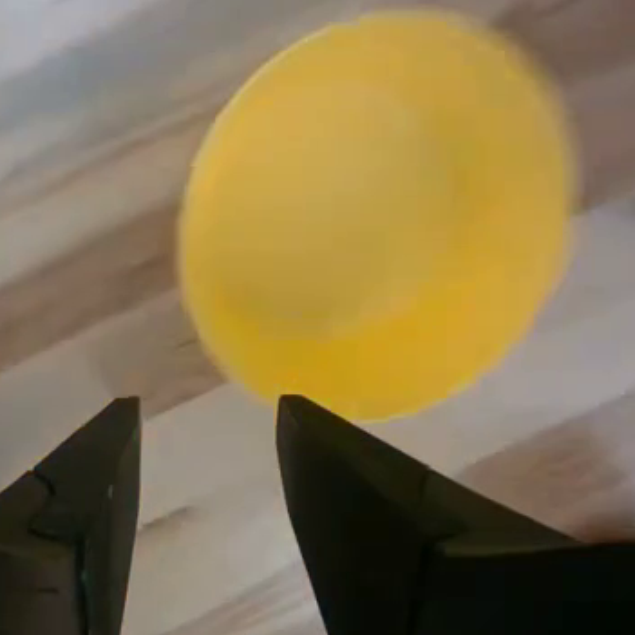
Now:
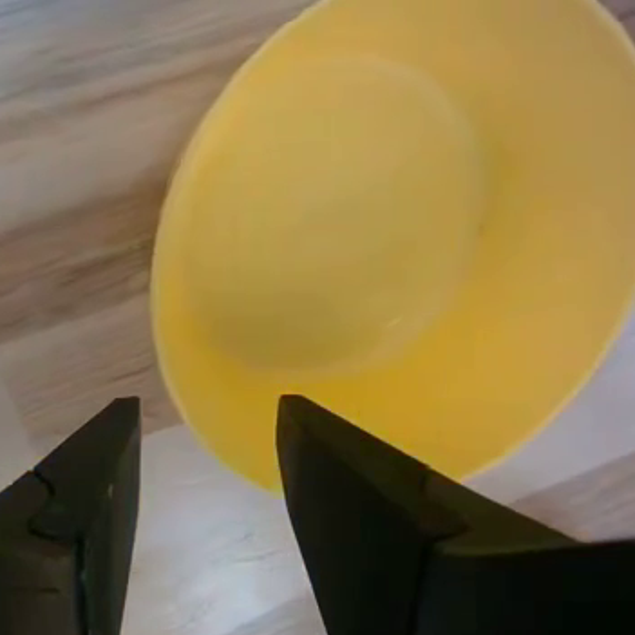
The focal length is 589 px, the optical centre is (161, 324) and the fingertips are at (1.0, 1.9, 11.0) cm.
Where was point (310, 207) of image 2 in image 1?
[307, 199]
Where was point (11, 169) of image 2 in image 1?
[81, 201]
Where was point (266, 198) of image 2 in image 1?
[271, 197]
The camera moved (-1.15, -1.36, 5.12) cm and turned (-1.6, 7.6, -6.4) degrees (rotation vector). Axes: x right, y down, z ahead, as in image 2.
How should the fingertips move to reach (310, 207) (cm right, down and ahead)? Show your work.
Match in image 1: (307, 199)
Lens distortion: small
Corrected for the turn = (307, 199) rotated by (1.6, -7.6, 6.4) degrees = (241, 198)
Shift in x = 241 - 310 = -69 px
Pixels from centre = 241 - 161 = 80 px
Depth = (focal length * move right - pixels from centre * move ahead) / shift = (589 * (-1.15) - 80 * 5.12) / (-69) = (-677.35 - 409.6) / (-69) = -1086.95 / (-69) = 15.8 cm
Right of the camera = (x - centre x) * depth / focal length = (310 - 161) * 15.8 / 589 = 4.0 cm
Down from the camera = (y - centre y) * depth / focal length = (207 - 324) * 15.8 / 589 = -3.1 cm
Offset = (right, down, depth) - fingertips = (4.0, -3.1, 15.8) - (1.0, 1.9, 11.0) = (3.0, -5.0, 4.8) cm
Would closing now pinch that exact spot? no
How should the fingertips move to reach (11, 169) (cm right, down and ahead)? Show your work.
Match in image 1: (81, 201)
Lens distortion: small
Corrected for the turn = (81, 201) rotated by (1.6, -7.6, 6.4) degrees = (15, 167)
Shift in x = 15 - 11 = 4 px, too small to triangulate
Estimated depth ≈ 13.9 cm
Right of the camera = (x - centre x) * depth / focal length = (11 - 161) * 13.9 / 589 = -3.5 cm
Down from the camera = (y - centre y) * depth / focal length = (169 - 324) * 13.9 / 589 = -3.7 cm
Offset = (right, down, depth) - fingertips = (-3.5, -3.7, 13.9) - (1.0, 1.9, 11.0) = (-4.5, -5.6, 2.9) cm
Would closing now pinch that exact spot? no
